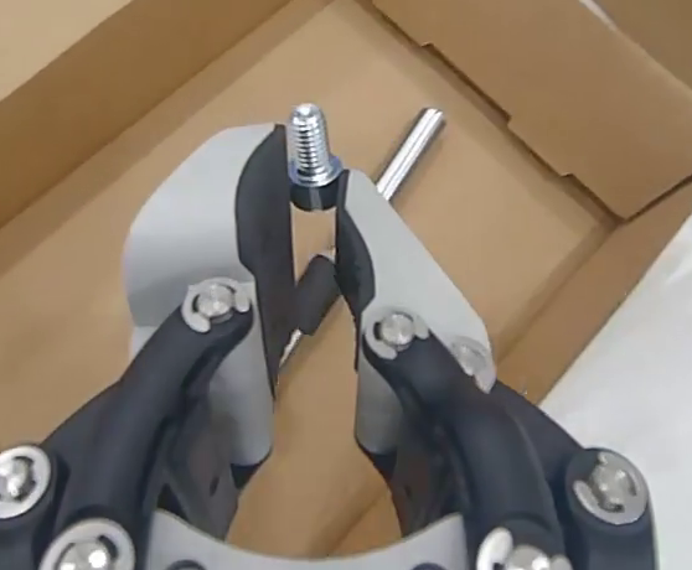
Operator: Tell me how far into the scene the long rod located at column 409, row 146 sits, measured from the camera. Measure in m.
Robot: Approx. 0.285 m
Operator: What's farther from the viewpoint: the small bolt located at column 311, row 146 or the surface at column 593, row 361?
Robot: The surface at column 593, row 361
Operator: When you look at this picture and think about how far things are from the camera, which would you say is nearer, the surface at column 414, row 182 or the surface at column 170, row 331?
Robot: The surface at column 170, row 331
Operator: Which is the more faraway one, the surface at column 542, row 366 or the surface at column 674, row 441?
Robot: The surface at column 674, row 441
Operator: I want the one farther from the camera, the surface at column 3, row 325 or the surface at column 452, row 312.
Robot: The surface at column 3, row 325
